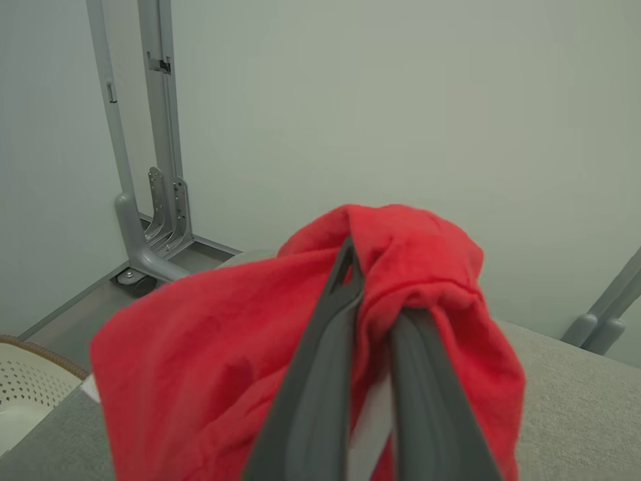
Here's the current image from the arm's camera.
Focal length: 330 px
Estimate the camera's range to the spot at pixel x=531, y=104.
~0.416 m
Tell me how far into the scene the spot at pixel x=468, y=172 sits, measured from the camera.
~0.502 m
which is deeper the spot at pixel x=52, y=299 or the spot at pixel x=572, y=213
the spot at pixel x=52, y=299
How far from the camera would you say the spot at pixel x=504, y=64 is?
~0.401 m
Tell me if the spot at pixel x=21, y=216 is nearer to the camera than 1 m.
yes
